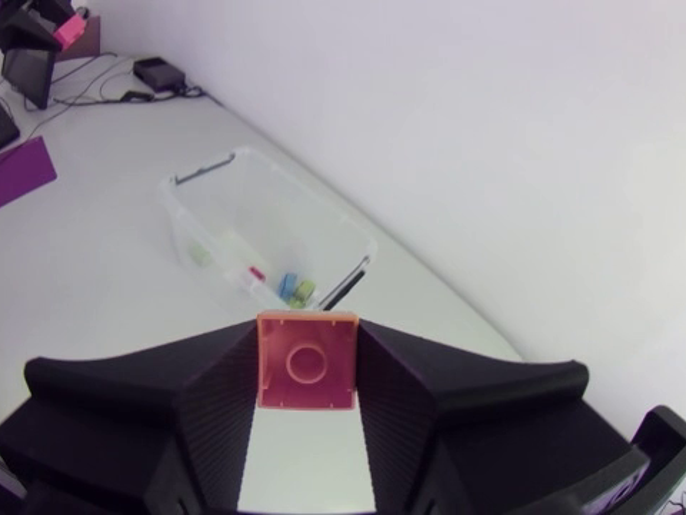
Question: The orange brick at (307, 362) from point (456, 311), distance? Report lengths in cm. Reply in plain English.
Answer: The segment joining the orange brick at (307, 362) and point (456, 311) has a length of 65.1 cm.

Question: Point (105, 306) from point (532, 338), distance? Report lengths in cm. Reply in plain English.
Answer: The segment joining point (105, 306) and point (532, 338) has a length of 86.5 cm.

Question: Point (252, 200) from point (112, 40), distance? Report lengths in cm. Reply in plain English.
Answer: The segment joining point (252, 200) and point (112, 40) has a length of 179.2 cm.

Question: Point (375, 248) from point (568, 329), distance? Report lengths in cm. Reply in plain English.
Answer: The segment joining point (375, 248) and point (568, 329) has a length of 51.2 cm.

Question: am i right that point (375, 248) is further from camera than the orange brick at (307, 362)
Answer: yes

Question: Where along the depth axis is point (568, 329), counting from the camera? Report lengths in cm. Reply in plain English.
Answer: The estimated depth of point (568, 329) from the camera is 58.7 cm.

